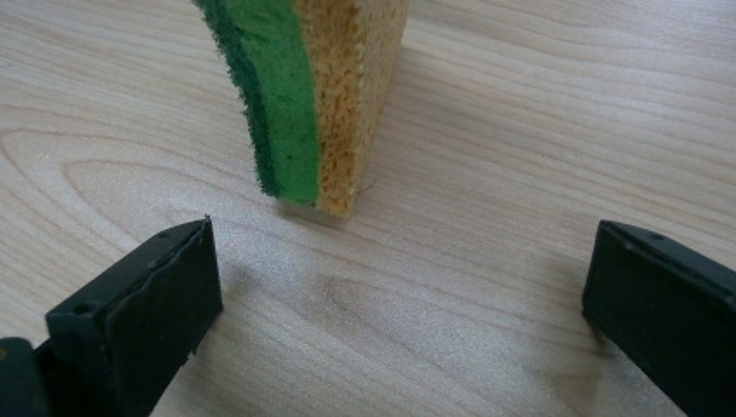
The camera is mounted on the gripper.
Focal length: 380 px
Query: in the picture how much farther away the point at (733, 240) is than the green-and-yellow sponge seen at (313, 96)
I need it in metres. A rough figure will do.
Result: About 0.03 m
